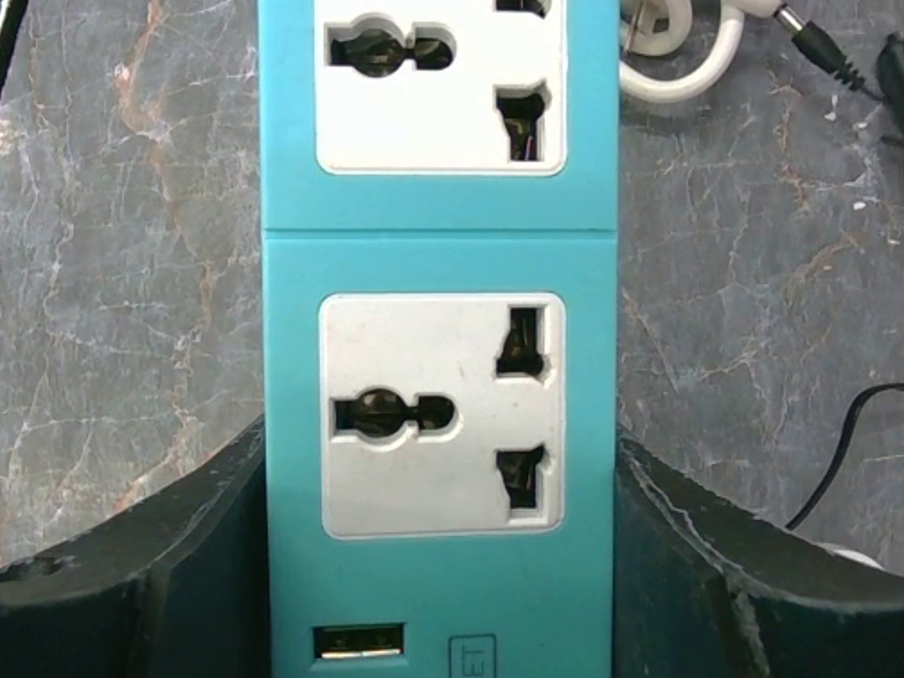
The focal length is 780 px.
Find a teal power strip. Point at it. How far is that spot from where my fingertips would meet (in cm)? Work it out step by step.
Where the fingertips would meet: at (439, 421), depth ≈ 15.0 cm
Teal power strip: at (437, 8), depth ≈ 10.3 cm
Ahead = object depth − fingertip depth = 10.3 − 15.0 = -4.7 cm
Right of the fingertips ≈ 0.0 cm
Down from the fingertips ≈ -6.0 cm
Straight-line distance = √(ahead² + right² + down²) = √((-4.7)² + 0.0² + (-6.0)²) = 7.6 cm
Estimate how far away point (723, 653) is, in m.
0.066
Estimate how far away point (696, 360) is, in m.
0.248
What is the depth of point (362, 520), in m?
0.106
